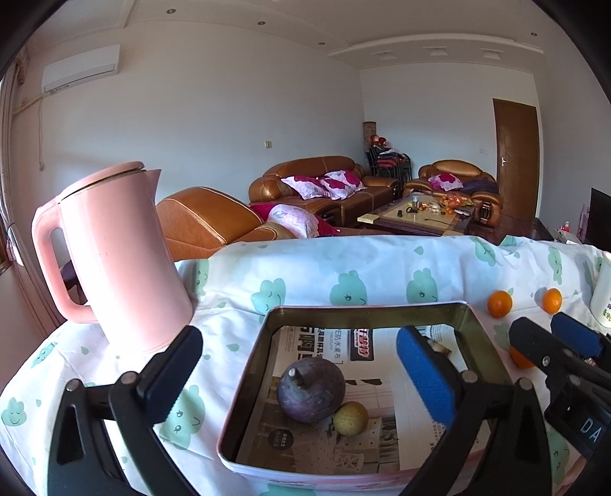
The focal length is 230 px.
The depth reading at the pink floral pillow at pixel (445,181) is 2.77 m.
